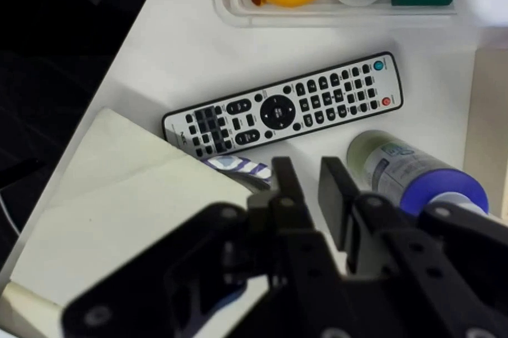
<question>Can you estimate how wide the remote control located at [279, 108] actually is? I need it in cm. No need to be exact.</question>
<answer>5 cm</answer>
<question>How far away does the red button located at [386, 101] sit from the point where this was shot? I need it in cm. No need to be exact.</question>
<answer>36 cm</answer>
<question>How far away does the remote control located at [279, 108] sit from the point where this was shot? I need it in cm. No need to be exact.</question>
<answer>36 cm</answer>
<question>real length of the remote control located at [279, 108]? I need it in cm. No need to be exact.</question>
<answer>21 cm</answer>
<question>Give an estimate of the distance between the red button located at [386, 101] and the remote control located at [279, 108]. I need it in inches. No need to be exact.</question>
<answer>4 in</answer>
